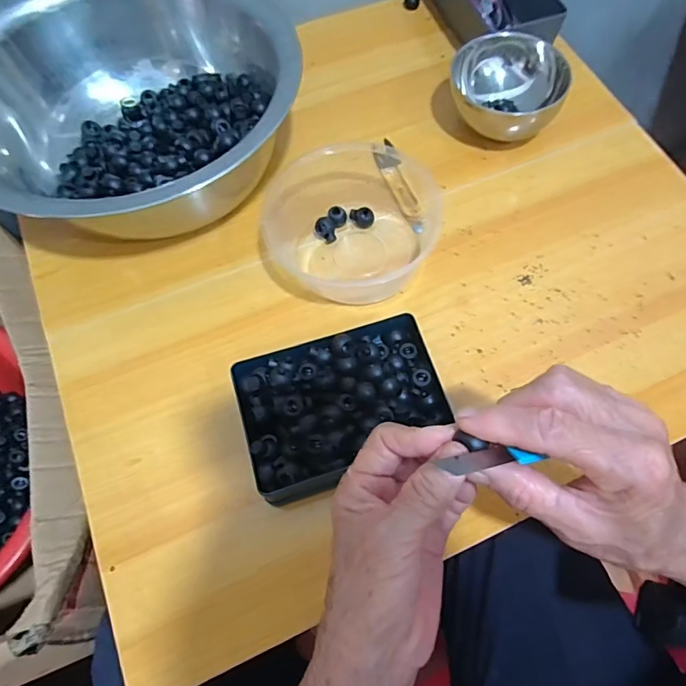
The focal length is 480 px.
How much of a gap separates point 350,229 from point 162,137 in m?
0.197

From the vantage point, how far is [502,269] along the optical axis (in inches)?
16.74

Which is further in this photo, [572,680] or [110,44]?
[110,44]

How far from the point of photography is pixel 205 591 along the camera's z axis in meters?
0.315

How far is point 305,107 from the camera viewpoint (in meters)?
0.542

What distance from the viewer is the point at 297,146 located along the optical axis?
1.709ft

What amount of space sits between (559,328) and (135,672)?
39.6 cm

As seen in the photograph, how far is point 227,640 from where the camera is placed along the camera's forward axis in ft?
0.961

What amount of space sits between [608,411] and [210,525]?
27.5 centimetres

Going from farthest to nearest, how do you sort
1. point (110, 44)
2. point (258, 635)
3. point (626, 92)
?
point (626, 92), point (110, 44), point (258, 635)

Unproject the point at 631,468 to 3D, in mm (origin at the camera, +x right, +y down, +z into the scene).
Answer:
(124, 54, 185)

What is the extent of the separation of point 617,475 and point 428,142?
0.416 metres

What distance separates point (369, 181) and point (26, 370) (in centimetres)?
36.2

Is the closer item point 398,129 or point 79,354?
point 79,354

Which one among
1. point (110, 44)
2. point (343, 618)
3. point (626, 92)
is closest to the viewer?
point (343, 618)

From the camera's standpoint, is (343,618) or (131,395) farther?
(131,395)

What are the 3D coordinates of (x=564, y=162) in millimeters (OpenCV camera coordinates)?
(221, -175, 471)

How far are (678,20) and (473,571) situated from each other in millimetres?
932

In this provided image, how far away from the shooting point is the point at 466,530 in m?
0.323

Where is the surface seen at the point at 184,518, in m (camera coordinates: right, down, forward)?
(-0.110, 0.128, 0.350)

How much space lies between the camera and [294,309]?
1.408ft

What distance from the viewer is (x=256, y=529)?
33.8cm

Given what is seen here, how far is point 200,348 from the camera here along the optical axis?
0.427 m
